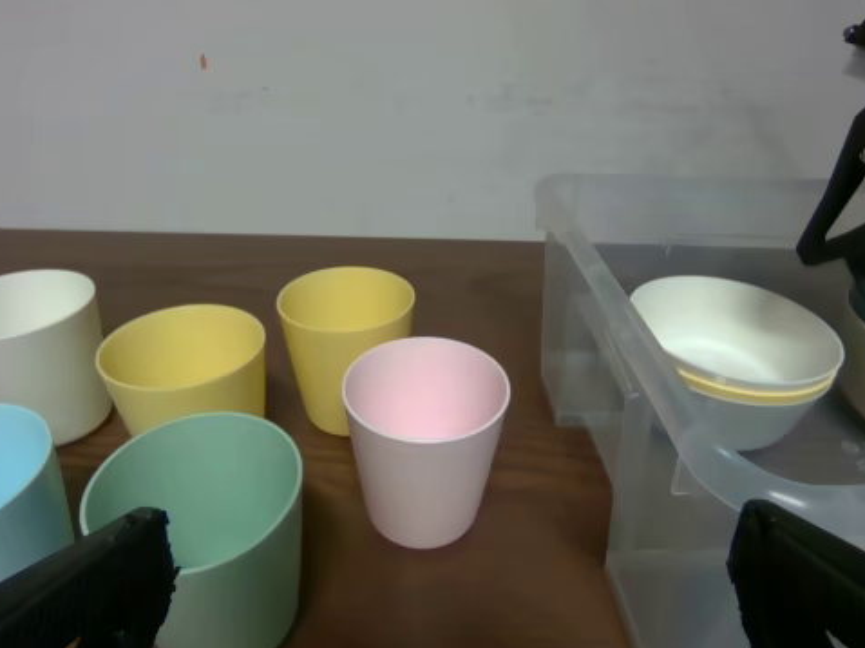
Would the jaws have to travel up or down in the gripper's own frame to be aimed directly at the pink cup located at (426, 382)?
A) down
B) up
A
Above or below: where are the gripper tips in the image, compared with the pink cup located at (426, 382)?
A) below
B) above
A
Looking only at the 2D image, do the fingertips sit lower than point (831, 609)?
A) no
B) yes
A
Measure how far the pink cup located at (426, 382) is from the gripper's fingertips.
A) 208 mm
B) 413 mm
A
